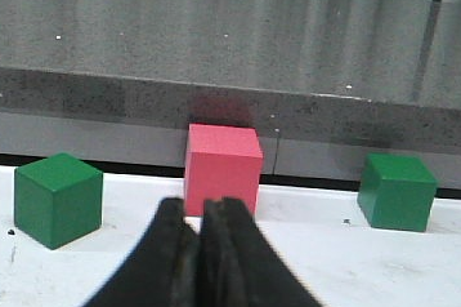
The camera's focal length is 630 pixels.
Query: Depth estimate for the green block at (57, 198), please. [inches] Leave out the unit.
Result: 17.6
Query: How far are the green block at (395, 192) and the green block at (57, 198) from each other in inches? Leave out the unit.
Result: 10.9
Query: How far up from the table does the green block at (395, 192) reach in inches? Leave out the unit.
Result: 1.9
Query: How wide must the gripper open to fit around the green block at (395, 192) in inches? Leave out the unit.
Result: 2.5
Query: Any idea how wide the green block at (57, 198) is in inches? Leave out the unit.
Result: 2.5
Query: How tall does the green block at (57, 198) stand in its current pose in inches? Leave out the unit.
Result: 1.9
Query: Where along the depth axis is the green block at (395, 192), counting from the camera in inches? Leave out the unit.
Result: 21.0
